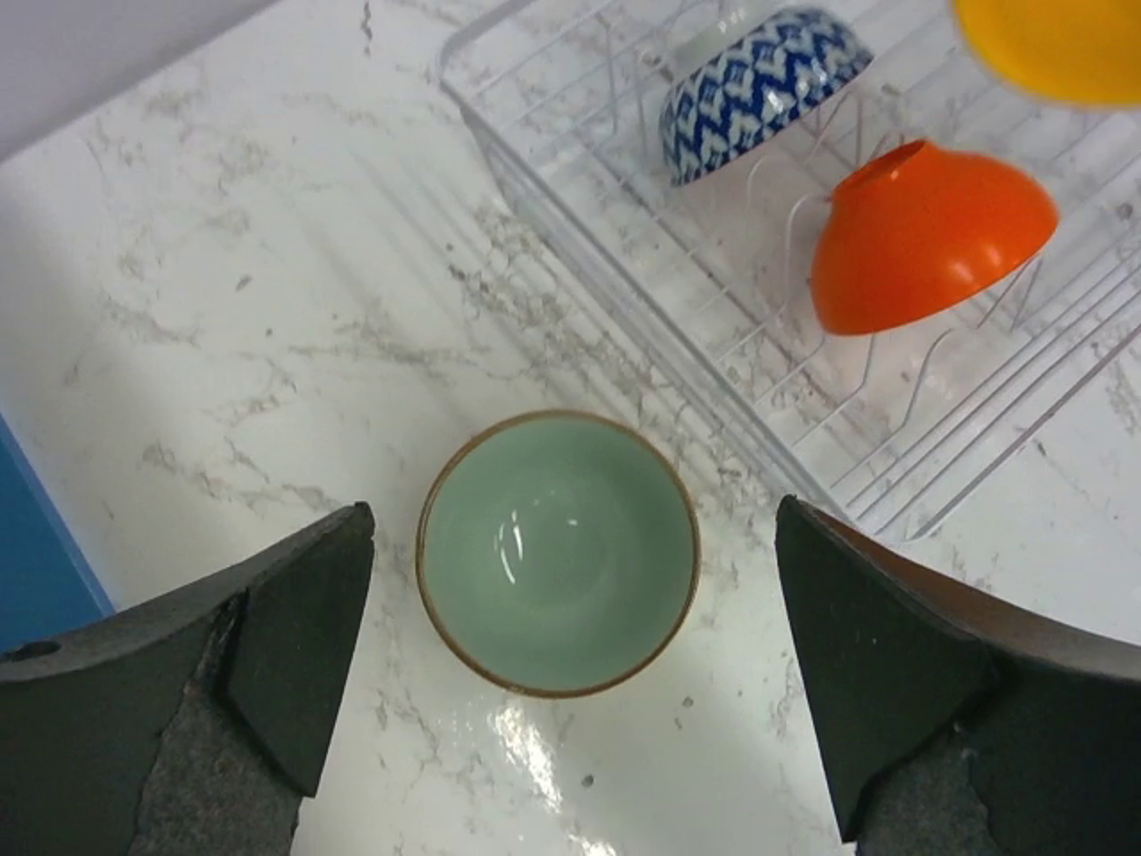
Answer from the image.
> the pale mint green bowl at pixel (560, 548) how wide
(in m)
around 0.118 m
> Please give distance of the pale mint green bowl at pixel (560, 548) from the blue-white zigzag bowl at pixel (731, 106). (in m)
around 0.224 m
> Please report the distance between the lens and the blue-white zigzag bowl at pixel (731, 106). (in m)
around 0.324 m
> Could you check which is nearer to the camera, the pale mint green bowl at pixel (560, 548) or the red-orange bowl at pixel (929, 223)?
the red-orange bowl
